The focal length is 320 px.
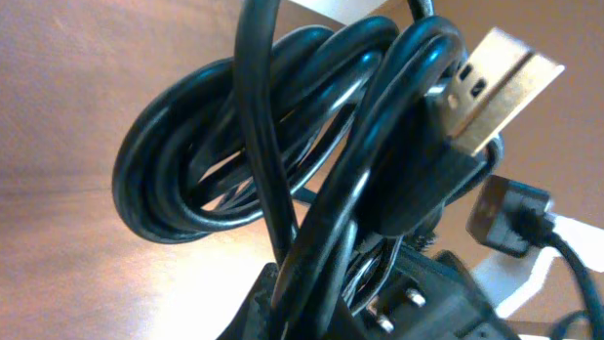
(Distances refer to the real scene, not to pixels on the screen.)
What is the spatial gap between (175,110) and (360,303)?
0.424ft

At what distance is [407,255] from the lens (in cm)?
16.6

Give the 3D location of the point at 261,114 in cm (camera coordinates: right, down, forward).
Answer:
(-1.0, -1.3, 7.8)

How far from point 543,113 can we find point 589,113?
71mm

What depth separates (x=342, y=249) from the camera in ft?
0.240

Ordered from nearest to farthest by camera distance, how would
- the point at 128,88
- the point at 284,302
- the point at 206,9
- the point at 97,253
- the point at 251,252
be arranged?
1. the point at 284,302
2. the point at 97,253
3. the point at 128,88
4. the point at 251,252
5. the point at 206,9

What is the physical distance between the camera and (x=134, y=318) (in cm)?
34.2

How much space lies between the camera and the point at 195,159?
0.093 m

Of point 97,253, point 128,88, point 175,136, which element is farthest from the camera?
point 128,88

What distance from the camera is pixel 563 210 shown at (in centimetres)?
62.3

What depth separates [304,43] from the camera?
0.090 m

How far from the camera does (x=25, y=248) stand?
29.7 centimetres

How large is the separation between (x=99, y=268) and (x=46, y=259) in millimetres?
47

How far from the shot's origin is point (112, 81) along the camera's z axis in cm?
39.7

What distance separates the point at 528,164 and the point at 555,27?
289 mm

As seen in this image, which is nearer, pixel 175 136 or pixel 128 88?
pixel 175 136

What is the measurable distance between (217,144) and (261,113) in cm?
2.1

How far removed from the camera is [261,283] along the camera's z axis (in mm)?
79

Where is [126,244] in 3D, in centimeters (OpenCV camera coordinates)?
(-19.9, 8.5, 35.7)

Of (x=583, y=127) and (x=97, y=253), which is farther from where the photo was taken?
(x=583, y=127)

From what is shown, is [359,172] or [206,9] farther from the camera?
[206,9]

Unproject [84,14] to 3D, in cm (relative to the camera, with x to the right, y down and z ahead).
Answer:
(-27.4, -19.6, 39.4)

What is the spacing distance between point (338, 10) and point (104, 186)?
0.711 m
